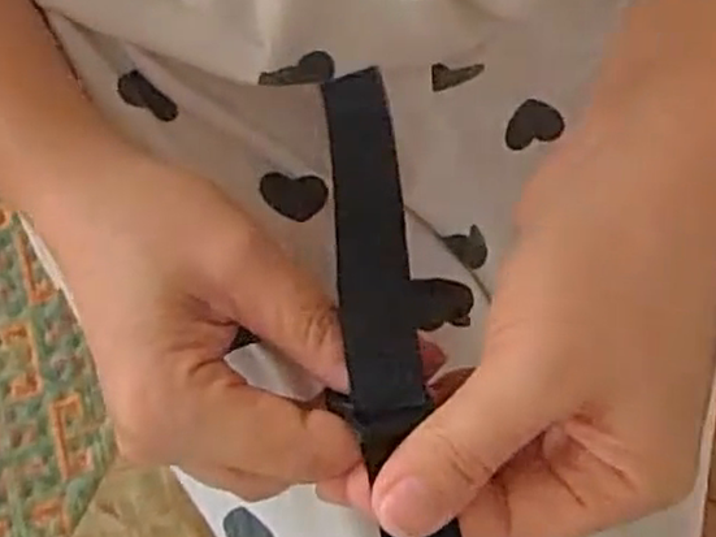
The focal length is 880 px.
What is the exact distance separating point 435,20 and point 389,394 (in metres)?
0.120

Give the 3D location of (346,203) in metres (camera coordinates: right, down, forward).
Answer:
(-0.004, -0.019, 0.250)

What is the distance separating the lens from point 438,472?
0.214m

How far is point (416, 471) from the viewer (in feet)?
0.709

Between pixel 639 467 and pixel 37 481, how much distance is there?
0.302 meters

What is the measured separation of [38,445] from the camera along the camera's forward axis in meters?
0.417

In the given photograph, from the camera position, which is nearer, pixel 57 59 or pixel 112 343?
pixel 112 343

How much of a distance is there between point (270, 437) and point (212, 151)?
0.414 feet

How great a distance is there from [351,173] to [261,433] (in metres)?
0.078

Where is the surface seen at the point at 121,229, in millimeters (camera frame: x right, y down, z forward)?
(-66, -11, 239)

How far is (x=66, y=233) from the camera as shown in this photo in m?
0.246

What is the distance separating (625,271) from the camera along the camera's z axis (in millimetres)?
193

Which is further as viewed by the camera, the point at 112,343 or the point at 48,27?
the point at 48,27

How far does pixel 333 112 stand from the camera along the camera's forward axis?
260 mm

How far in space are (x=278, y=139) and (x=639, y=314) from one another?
0.526 ft

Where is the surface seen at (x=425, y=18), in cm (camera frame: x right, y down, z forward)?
(2.1, -7.8, 27.1)

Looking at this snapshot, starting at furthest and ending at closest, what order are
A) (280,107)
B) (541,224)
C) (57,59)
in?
(280,107), (57,59), (541,224)

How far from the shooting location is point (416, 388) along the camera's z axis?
227 millimetres

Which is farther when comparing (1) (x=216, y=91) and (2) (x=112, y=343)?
(1) (x=216, y=91)

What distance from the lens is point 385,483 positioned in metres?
0.219

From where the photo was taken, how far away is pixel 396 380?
0.228 metres

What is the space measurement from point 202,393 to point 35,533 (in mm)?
236

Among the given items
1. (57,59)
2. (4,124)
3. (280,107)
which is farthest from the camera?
(280,107)
